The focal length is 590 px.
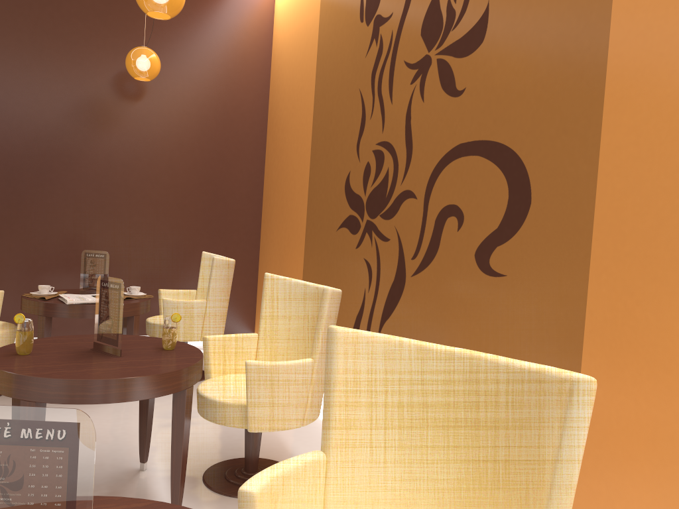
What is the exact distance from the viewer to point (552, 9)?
2.24 m

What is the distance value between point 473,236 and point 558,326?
65cm

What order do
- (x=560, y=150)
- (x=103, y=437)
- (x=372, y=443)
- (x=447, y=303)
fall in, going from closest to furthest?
(x=372, y=443) → (x=560, y=150) → (x=447, y=303) → (x=103, y=437)

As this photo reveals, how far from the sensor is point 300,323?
127 inches

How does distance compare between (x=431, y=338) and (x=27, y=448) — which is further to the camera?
(x=431, y=338)

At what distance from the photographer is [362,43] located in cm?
394

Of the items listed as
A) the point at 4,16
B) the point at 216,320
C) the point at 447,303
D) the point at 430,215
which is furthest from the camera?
the point at 4,16

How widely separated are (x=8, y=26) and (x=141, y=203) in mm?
1893

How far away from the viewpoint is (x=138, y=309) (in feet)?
13.7

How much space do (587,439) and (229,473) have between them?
178 cm

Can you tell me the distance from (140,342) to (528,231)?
1864mm

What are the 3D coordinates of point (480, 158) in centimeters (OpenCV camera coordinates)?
(63, -43, 262)

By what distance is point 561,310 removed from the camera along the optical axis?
2113 mm

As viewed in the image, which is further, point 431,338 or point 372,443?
point 431,338

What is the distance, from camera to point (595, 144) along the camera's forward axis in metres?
2.00

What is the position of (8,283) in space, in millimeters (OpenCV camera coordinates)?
(-2998, 268, 5334)

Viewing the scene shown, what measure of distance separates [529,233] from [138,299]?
120 inches

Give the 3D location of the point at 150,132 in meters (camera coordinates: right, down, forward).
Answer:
(-1.86, -1.20, 5.79)

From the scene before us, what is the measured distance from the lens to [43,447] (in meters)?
0.82

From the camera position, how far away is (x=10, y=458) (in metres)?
0.82

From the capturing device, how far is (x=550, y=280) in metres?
2.17

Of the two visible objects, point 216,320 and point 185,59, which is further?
point 185,59

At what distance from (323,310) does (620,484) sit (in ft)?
4.58
